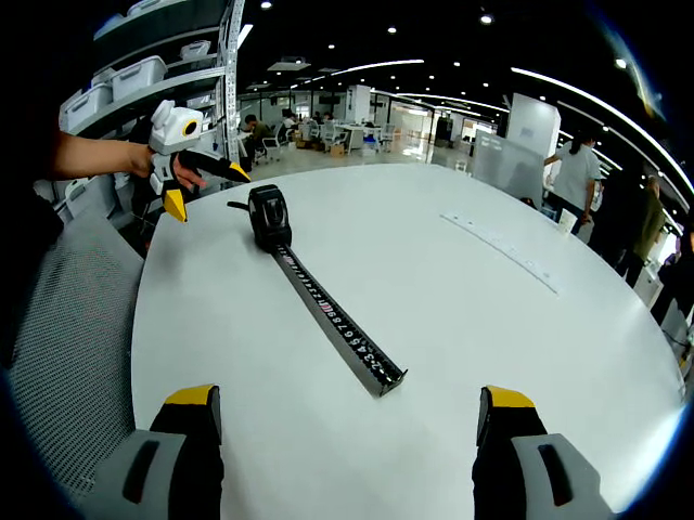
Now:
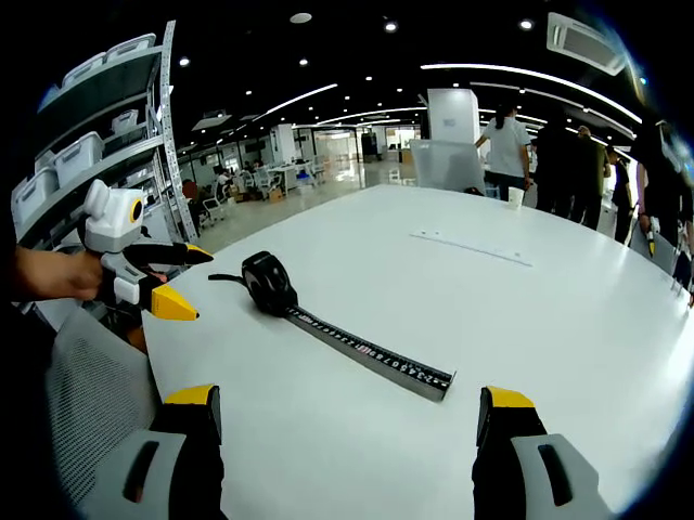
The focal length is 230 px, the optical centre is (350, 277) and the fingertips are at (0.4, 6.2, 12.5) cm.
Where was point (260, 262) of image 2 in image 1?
[263, 193]
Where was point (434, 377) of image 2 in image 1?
[382, 366]
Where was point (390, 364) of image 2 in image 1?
[343, 332]
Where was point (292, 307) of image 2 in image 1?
[283, 245]
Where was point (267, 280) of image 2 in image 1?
[263, 211]
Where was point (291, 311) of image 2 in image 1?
[280, 249]
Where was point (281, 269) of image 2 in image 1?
[281, 204]
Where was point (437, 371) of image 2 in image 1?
[389, 360]
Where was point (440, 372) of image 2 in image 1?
[392, 363]
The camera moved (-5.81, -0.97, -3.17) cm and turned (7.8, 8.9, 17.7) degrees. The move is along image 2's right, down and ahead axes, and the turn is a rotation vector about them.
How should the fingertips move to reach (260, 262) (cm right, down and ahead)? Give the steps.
Same point in image 1: (263, 193)
Lens distortion: too large to triangulate
Depth ≈ 30.0 cm
Right of the camera ≈ -12.3 cm
Down from the camera ≈ -2.0 cm
From the fingertips = (right, down, depth) - fingertips = (-12.3, -2.0, 30.0) - (0.4, 6.2, 12.5) = (-12.7, -8.2, 17.5) cm
Between the fingers? no
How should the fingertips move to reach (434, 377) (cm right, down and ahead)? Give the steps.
Same point in image 1: (382, 366)
Lens distortion: too large to triangulate
Depth ≈ 19.7 cm
Right of the camera ≈ 8.1 cm
Down from the camera ≈ 9.8 cm
From the fingertips = (right, down, depth) - fingertips = (8.1, 9.8, 19.7) - (0.4, 6.2, 12.5) = (7.7, 3.6, 7.2) cm
Between the fingers? no
